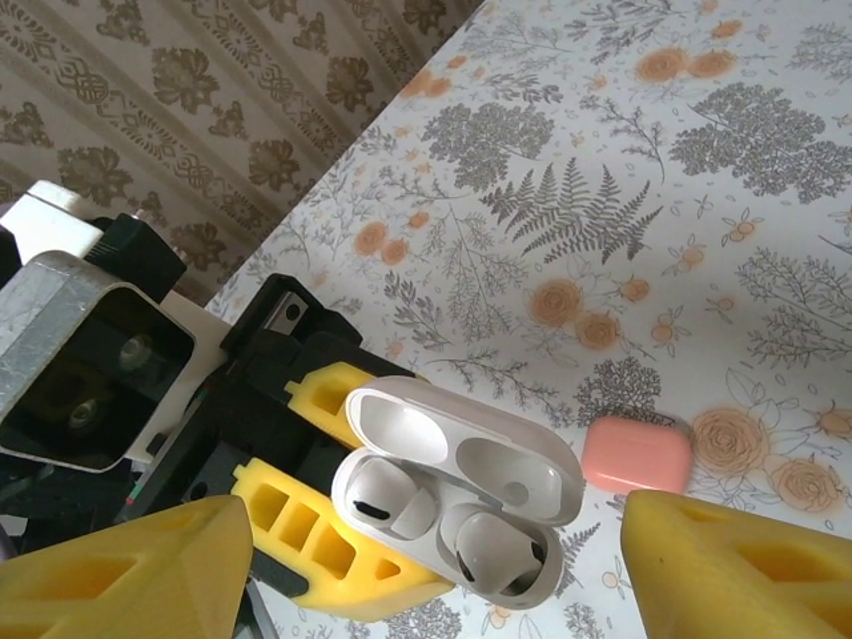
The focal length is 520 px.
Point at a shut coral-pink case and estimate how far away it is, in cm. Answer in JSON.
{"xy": [638, 454], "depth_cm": 29.8}
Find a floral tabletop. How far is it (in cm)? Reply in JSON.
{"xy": [746, 200], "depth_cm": 35.6}
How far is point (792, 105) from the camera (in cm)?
37.1
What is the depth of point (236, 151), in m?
0.62
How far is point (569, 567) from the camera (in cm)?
30.7
